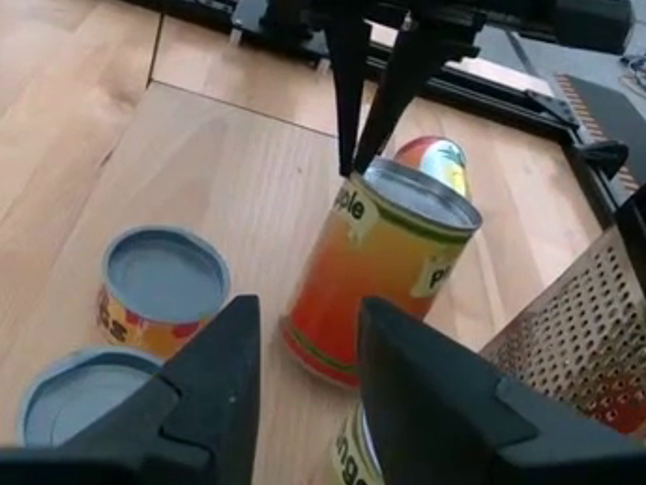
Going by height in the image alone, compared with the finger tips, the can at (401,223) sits higher.
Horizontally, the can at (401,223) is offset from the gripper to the right.
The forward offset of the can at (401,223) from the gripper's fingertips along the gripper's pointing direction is 15 cm.
